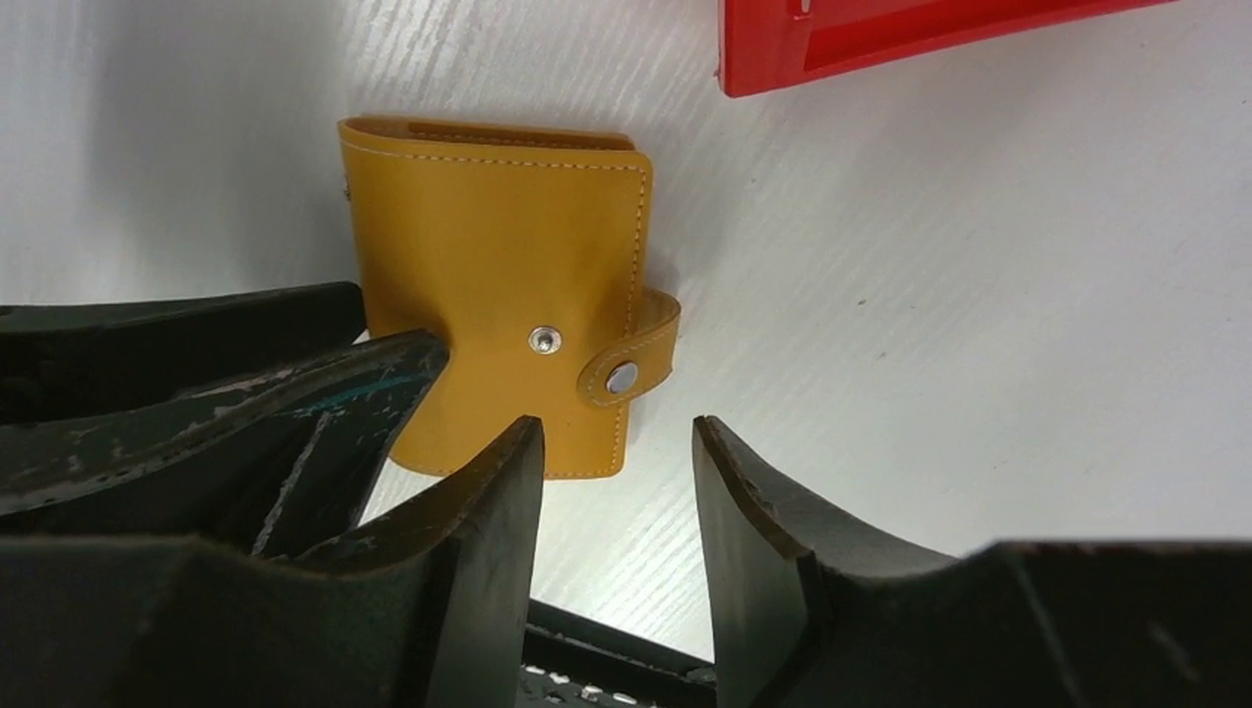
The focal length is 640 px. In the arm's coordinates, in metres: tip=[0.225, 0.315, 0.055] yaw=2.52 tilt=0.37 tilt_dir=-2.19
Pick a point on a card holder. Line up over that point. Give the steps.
Card holder: pixel (498, 210)
Spot straight below the gripper: (616, 387)
Offset right in the image ≈ -0.029 m
Offset up in the image ≈ 0.043 m
Image right, in the arm's axes = (cos(yaw), sin(yaw)) = (cos(2.52), sin(2.52)) = (-0.813, 0.582)
Image up, in the arm's axes = (-sin(yaw), cos(yaw)) = (-0.582, -0.813)
Move = offset right · image right + offset up · image up = -0.029 · (-0.813, 0.582) + 0.043 · (-0.582, -0.813) = (-0.001, -0.052) m
Goal = tip + move = (0.225, 0.315) + (-0.001, -0.052) = (0.224, 0.263) m
Distance to move = √((-0.001)² + (-0.052)²) = 0.052 m
Already lined up (within 0.02 m)? 0.052 ≥ 0.02, so no
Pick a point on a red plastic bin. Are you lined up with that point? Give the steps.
Red plastic bin: pixel (793, 40)
Spot straight below the gripper: (616, 387)
Offset right in the image ≈ 0.032 m
Offset up in the image ≈ 0.082 m
Image right, in the arm's axes = (cos(yaw), sin(yaw)) = (cos(2.52), sin(2.52)) = (-0.813, 0.582)
Image up, in the arm's axes = (-sin(yaw), cos(yaw)) = (-0.582, -0.813)
Move = offset right · image right + offset up · image up = 0.032 · (-0.813, 0.582) + 0.082 · (-0.582, -0.813) = (-0.074, -0.048) m
Goal = tip + move = (0.225, 0.315) + (-0.074, -0.048) = (0.151, 0.267) m
Distance to move = √((-0.074)² + (-0.048)²) = 0.088 m
Lined up (within 0.02 m)? 0.088 ≥ 0.02, so no
